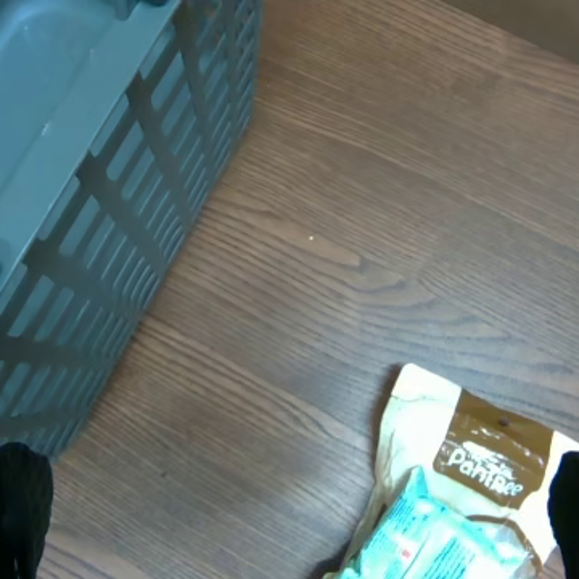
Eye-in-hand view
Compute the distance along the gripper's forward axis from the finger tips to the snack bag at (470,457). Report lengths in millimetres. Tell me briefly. 195 mm in the pointing direction.
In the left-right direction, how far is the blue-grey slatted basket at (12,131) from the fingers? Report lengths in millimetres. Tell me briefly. My estimate is 229 mm to the left.
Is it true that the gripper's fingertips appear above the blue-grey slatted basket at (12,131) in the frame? No.
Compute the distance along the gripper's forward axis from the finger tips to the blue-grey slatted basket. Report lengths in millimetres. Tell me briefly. About 362 mm, forward only.
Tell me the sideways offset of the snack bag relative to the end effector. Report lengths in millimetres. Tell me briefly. Probably 119 mm to the right.
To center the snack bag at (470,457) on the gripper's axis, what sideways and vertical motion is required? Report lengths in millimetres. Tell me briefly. Shift 119 mm to the right and 183 mm down.
